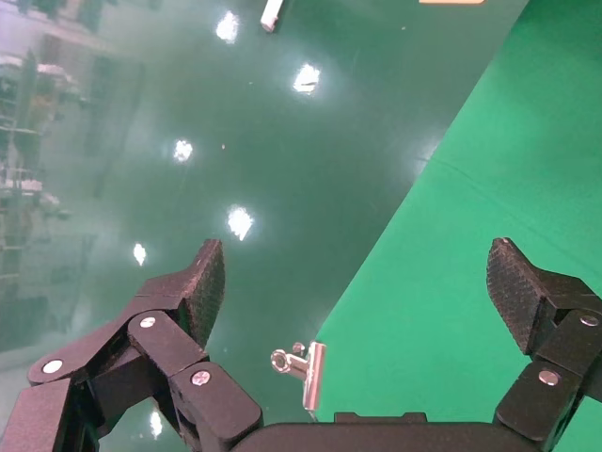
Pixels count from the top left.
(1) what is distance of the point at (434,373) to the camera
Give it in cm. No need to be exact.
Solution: The point at (434,373) sits about 36 centimeters away.
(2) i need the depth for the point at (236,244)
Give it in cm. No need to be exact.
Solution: Estimated at 60 centimeters.
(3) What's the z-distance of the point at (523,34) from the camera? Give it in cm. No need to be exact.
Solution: Its depth is about 31 centimeters.
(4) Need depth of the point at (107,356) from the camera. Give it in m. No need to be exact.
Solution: Roughly 0.10 meters.
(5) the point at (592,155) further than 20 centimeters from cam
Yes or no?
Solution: yes
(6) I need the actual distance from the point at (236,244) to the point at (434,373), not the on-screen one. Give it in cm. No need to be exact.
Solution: Close to 34 centimeters.
